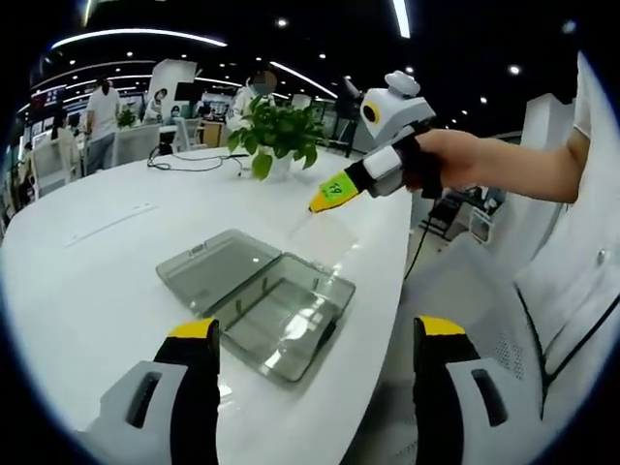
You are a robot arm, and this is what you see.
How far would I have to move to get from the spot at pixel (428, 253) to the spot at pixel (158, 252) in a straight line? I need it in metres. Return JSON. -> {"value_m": 2.447}
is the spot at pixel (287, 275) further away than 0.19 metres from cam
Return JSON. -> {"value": true}
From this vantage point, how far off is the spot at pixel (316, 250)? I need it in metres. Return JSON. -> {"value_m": 0.407}
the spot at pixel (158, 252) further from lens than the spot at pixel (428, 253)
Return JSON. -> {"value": false}
